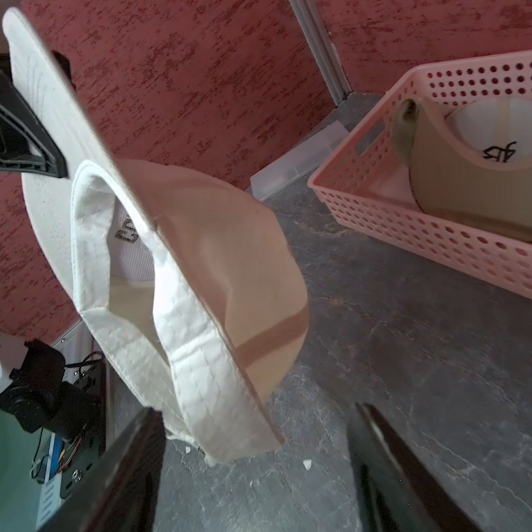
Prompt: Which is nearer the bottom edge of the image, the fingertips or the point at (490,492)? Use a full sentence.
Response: The point at (490,492) is closer to the bottom edge than the fingertips.

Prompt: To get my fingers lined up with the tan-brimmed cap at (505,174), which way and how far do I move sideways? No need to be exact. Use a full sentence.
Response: To be in line with the tan-brimmed cap at (505,174), the fingertips should slide 11 inches right.

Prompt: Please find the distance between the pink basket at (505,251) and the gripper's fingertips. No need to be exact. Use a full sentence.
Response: The Euclidean distance from the gripper fingertips to the pink basket at (505,251) is 11 inches.

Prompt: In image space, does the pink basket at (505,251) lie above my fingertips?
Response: Yes.

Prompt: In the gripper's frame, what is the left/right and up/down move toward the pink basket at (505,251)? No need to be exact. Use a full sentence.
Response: In the tool frame, pointing the fingers straight at the pink basket at (505,251) calls for a shift of 8 inches right and 2 inches down.

